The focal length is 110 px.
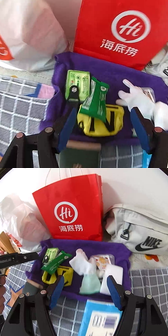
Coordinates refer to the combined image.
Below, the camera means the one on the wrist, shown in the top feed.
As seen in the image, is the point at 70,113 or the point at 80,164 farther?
the point at 80,164

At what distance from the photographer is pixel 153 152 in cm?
5.0

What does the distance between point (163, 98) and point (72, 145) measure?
304 millimetres

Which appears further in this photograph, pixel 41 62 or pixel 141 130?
pixel 41 62

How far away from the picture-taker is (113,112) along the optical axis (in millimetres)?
233

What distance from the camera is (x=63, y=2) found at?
0.776 ft

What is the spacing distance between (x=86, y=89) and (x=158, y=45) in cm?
21.5

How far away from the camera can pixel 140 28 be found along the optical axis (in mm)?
181

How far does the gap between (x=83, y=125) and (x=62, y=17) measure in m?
0.29

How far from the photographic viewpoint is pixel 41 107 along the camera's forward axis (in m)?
0.23

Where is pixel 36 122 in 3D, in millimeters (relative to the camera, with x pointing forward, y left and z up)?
(215, 110, -85)

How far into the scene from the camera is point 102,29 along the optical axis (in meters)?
0.21

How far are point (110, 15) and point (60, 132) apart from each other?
0.21 m

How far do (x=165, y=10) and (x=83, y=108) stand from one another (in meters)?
0.27

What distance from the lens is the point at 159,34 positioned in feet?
0.59

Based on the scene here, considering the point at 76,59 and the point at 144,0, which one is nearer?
the point at 144,0

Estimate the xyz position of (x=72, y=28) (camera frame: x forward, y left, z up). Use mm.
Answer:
(298, 41, 168)

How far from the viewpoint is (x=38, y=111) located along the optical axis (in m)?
0.23

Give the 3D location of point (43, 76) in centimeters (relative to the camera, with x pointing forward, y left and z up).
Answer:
(27.1, 10.9, 2.0)

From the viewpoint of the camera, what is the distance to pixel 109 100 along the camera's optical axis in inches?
10.52

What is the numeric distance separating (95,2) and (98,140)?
0.27m

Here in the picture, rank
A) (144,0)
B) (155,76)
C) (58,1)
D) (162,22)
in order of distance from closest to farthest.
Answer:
(144,0)
(162,22)
(58,1)
(155,76)

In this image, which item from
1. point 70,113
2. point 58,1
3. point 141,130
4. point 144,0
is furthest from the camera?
point 58,1
